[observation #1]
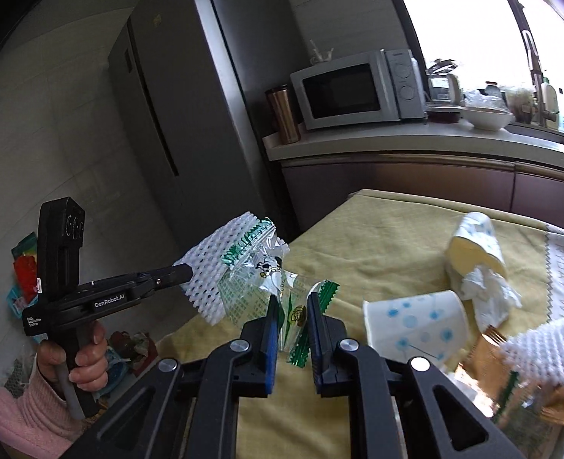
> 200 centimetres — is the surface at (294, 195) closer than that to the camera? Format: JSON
{"answer": true}
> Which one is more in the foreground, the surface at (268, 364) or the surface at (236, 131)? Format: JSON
{"answer": "surface at (268, 364)"}
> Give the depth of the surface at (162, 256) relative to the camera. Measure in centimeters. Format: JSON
{"answer_cm": 142.8}
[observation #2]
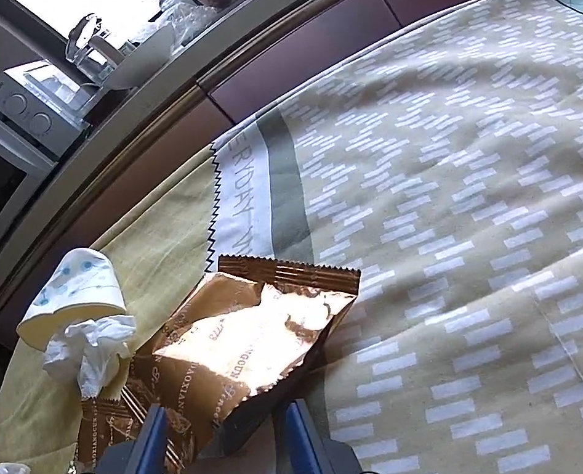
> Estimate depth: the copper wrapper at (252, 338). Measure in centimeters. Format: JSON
{"answer_cm": 14.1}
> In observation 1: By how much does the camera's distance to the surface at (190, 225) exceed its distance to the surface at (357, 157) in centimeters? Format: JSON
{"answer_cm": 61.0}
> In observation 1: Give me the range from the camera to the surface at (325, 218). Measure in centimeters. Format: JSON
{"answer_cm": 40.0}
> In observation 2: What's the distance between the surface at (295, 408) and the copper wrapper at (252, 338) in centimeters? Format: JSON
{"answer_cm": 4.2}
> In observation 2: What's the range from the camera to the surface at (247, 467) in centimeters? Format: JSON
{"answer_cm": 12.2}
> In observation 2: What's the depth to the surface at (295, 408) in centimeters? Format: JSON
{"answer_cm": 10.5}
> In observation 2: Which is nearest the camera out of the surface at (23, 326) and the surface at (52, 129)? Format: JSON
{"answer": "surface at (23, 326)"}
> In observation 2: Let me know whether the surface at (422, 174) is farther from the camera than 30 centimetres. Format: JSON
{"answer": false}
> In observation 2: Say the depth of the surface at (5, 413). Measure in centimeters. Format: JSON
{"answer_cm": 29.3}
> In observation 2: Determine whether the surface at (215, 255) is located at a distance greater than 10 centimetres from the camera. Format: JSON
{"answer": true}
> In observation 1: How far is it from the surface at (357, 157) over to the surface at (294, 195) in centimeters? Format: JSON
{"answer_cm": 27.6}
